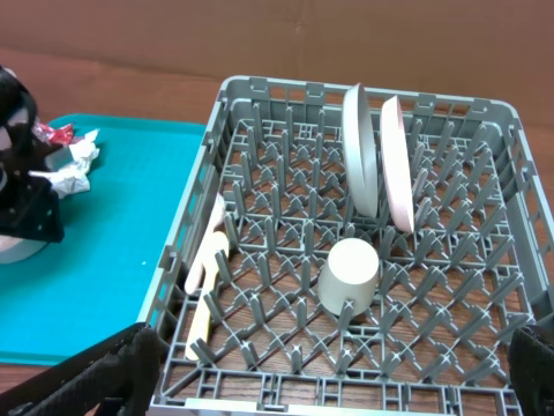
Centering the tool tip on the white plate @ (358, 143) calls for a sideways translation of 2.6 centimeters right.
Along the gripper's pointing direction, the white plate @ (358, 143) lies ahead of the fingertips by 35.0 centimeters.
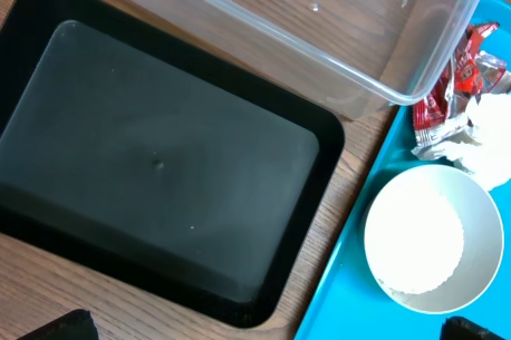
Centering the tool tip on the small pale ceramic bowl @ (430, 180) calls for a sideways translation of 14.2 centimeters right.
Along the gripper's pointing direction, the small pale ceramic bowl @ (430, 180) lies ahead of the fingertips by 22.4 centimeters.
